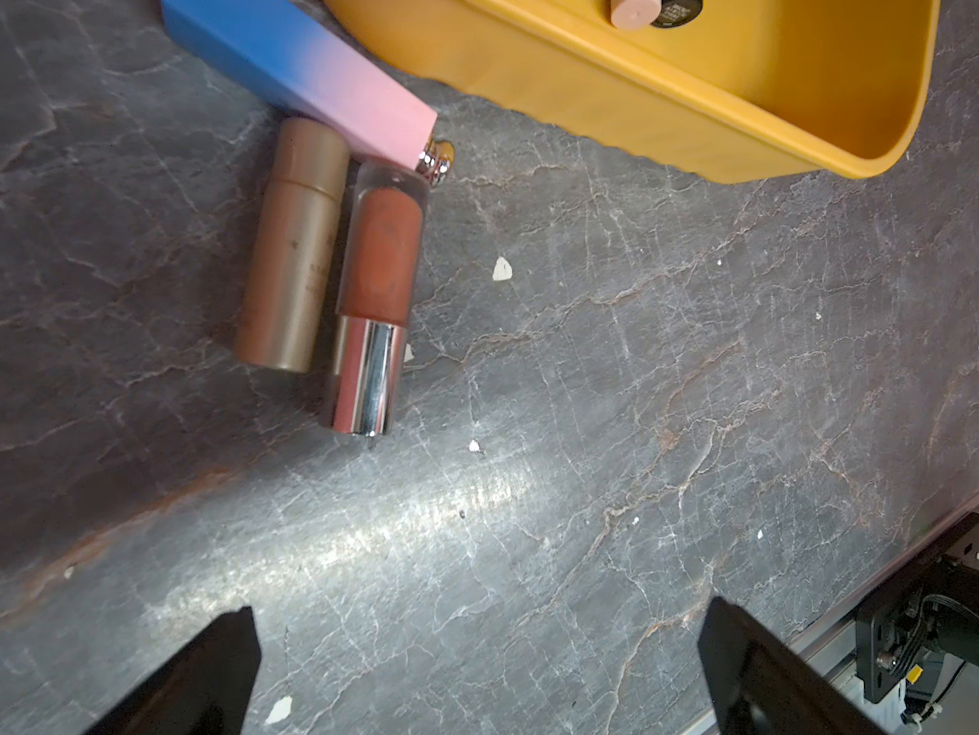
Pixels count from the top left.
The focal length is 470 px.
Compute the up-down displacement of the matte tan tube at (x=291, y=247) from the gripper's pointing axis in the gripper's frame. Answer in a sentence.
In end-effector coordinates, the vertical delta from the gripper's pointing axis to the matte tan tube at (x=291, y=247) is 2.3 in up.
Left or right: which way must the jaws travel to line up with the square blue-to-pink tube at (x=297, y=58)? Answer in a sentence.
To line up with the square blue-to-pink tube at (x=297, y=58), the gripper must shift left.
Determine the axial distance between the fingertips and the square blue-to-pink tube at (x=297, y=58). Answer in a sentence.
The forward offset of the square blue-to-pink tube at (x=297, y=58) from the gripper's fingertips along the approach axis is 3.3 in.
In the tool frame, where vertically is the square blue-to-pink tube at (x=297, y=58) compared with the gripper's line of pointing? Answer in a sentence.
The gripper's vertical error to the square blue-to-pink tube at (x=297, y=58), expressed in its own frame, is 3.9 in up.
Tell me the along-axis distance from the gripper's tips to the matte tan tube at (x=291, y=247). Answer in a sentence.
Looking down the gripper's axis, the fingertips are behind the matte tan tube at (x=291, y=247) by 2.6 in.
For the next grasp on the matte tan tube at (x=291, y=247), shift left or shift right? Answer in a sentence.
In this image, the matte tan tube at (x=291, y=247) sits on the gripper's left.
